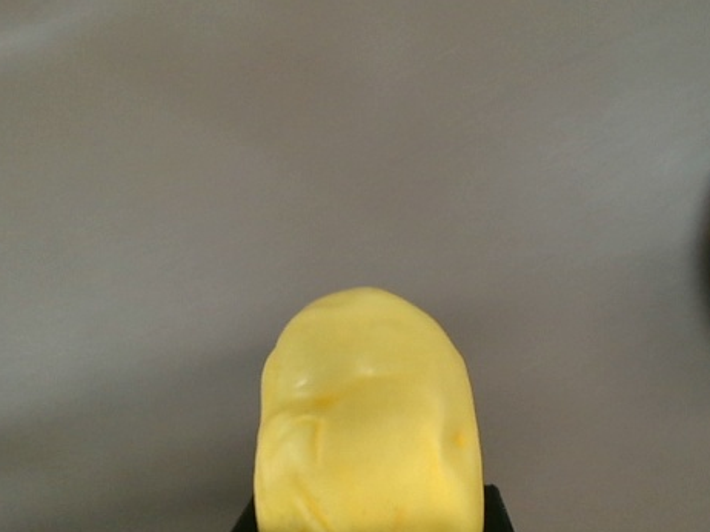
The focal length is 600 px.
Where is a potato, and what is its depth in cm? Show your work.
Pixel: (368, 478)
Edge pixels: (255, 475), (481, 475)
Size in pixels = 481 − 255 = 226 px
Physical size ≈ 4.6 cm
Depth = focal length × physical size / size in pixels = 600 × 4.6 / 226 = 12.2 cm
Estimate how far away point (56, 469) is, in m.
0.378
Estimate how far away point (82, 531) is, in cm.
37.8
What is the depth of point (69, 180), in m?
0.365
